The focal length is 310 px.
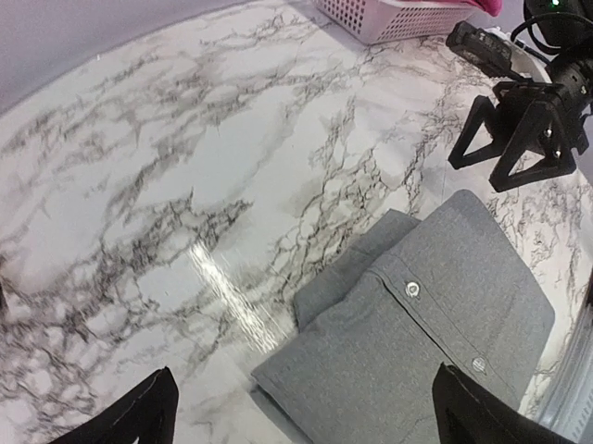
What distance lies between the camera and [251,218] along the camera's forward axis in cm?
27.7

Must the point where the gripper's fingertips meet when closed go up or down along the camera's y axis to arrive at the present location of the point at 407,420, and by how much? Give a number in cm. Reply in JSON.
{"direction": "down", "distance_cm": 8.4}

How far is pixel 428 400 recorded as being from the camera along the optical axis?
19.5 cm

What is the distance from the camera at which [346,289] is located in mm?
248

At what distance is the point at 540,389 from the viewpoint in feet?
0.846

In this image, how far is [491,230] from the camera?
0.270 meters

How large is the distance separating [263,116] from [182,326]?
9.04 inches

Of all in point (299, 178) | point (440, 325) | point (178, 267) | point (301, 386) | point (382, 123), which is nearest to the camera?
point (301, 386)

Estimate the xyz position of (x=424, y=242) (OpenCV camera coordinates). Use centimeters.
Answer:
(10.4, 1.2, 25.2)

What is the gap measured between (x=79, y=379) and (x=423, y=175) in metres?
0.400

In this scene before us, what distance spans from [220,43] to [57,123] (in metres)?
0.237

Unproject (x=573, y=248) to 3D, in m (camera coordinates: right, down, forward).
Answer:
(0.414, 0.031, 0.353)

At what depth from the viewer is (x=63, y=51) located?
0.961 ft

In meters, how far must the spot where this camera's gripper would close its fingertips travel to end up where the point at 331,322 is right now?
0.120

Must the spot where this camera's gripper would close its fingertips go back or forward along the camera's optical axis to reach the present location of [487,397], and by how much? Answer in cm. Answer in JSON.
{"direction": "back", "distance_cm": 2.7}

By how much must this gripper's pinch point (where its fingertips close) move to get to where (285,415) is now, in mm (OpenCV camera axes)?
(-14, 95, 124)

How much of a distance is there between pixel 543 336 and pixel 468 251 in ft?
0.425

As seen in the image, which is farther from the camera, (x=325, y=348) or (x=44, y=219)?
(x=44, y=219)

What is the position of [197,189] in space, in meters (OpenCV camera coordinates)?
(-0.097, -0.036, 0.278)

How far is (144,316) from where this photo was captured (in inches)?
8.86

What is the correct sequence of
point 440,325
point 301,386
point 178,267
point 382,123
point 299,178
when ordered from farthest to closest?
point 382,123
point 299,178
point 178,267
point 440,325
point 301,386

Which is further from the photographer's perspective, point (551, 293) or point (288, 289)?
point (551, 293)

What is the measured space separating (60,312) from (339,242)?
0.261m

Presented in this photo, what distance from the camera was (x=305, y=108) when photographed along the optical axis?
0.342 meters

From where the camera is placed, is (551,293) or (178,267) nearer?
(178,267)

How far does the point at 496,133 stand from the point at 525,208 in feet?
0.540

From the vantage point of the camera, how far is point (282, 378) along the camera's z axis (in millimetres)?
176
